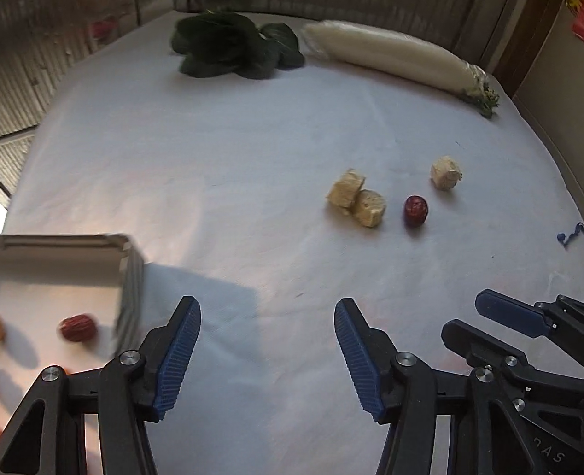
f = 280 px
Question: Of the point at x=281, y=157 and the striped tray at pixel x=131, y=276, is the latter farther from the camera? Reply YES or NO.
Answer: NO

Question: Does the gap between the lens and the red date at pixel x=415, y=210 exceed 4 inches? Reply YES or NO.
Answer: YES

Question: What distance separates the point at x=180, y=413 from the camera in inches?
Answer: The distance between the lens and the point at x=180, y=413 is 5.4 inches.

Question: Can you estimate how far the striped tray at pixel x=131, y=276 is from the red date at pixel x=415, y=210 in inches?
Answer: Measured in 3D, the distance from the red date at pixel x=415, y=210 to the striped tray at pixel x=131, y=276 is 8.3 inches.

